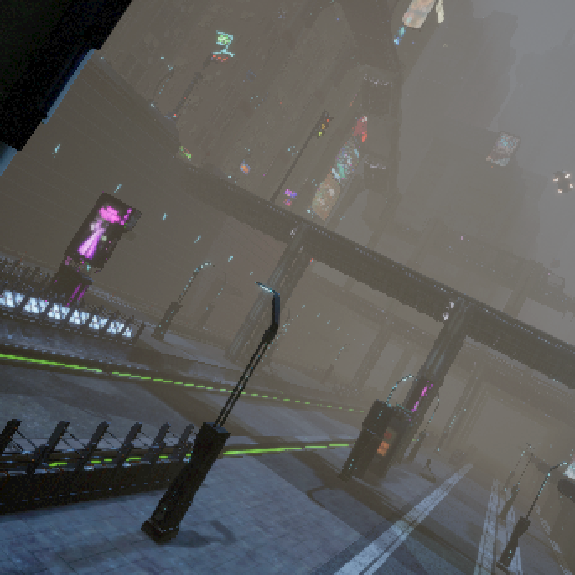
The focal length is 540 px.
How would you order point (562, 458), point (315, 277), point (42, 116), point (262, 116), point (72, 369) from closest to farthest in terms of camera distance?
point (42, 116) → point (72, 369) → point (562, 458) → point (262, 116) → point (315, 277)

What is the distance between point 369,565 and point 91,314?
16.2 metres

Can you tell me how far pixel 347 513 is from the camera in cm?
2008

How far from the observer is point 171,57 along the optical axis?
54.9 m

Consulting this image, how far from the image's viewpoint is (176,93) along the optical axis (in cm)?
6130

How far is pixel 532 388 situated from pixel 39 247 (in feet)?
183

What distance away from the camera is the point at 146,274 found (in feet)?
163

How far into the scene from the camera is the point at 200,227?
52.3 m

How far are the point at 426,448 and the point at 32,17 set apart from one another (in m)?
59.1

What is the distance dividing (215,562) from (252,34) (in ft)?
198

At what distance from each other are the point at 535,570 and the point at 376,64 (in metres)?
58.5

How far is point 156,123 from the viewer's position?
4307 cm

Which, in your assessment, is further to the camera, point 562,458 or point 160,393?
point 562,458

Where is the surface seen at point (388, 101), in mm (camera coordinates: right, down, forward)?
(13697, -24921, 69843)

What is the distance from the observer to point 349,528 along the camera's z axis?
60.8 ft

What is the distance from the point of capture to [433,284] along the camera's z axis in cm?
3704

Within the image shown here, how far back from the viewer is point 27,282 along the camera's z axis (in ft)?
87.8

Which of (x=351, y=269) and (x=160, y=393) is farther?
(x=351, y=269)

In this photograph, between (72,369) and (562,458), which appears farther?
(562,458)

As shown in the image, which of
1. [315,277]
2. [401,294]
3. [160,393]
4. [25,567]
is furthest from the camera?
[315,277]

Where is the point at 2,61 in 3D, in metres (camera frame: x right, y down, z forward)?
(-1.75, -1.42, 3.50)

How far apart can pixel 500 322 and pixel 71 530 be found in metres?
29.6

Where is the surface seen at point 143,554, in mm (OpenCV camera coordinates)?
(-2701, 5115, 10852)
